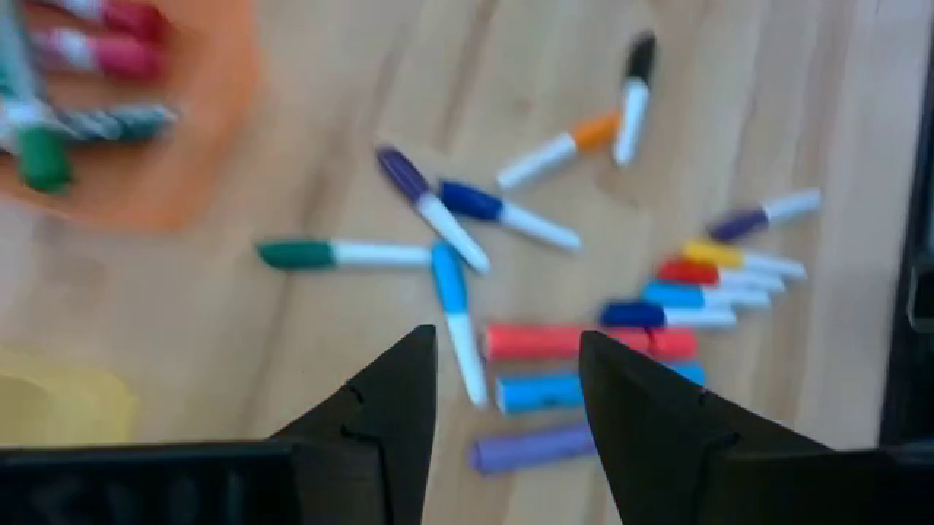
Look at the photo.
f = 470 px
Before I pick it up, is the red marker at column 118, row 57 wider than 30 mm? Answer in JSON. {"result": false}
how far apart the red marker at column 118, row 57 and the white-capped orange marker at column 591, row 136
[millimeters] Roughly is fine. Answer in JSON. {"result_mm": 249}
